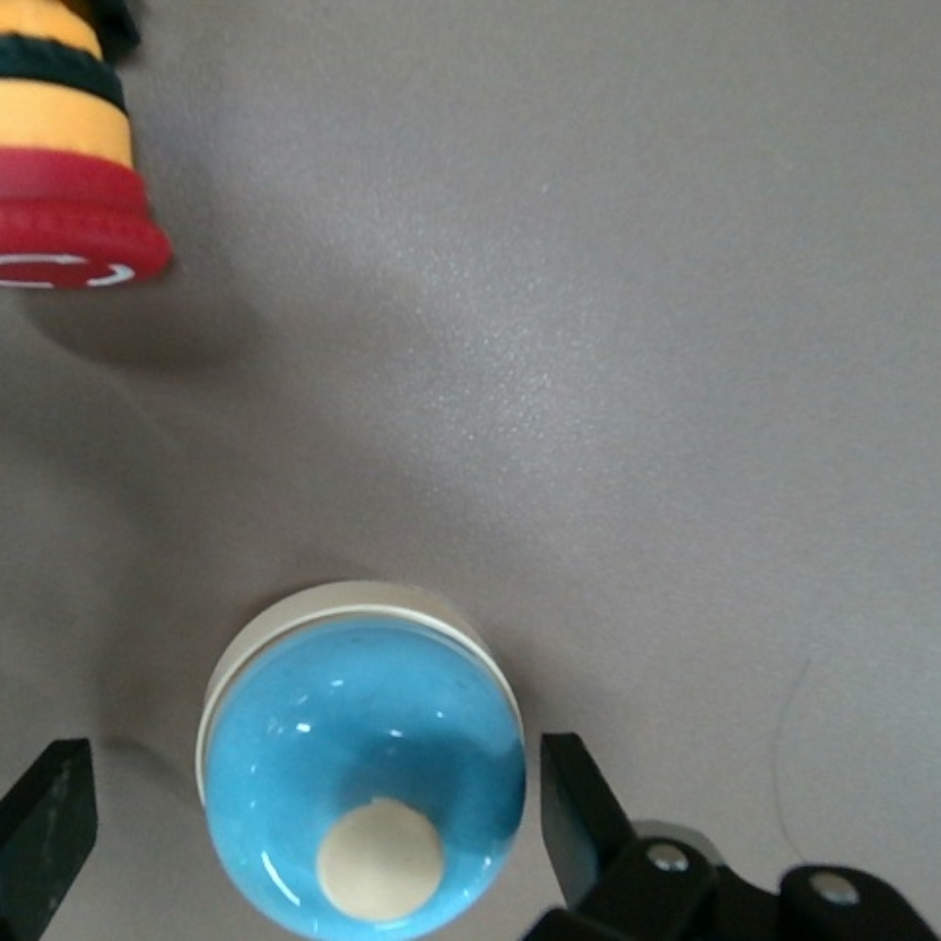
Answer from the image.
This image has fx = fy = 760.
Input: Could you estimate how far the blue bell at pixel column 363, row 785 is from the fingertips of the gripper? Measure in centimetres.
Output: The gap between the jaw tips and the blue bell at pixel column 363, row 785 is about 4.6 centimetres.
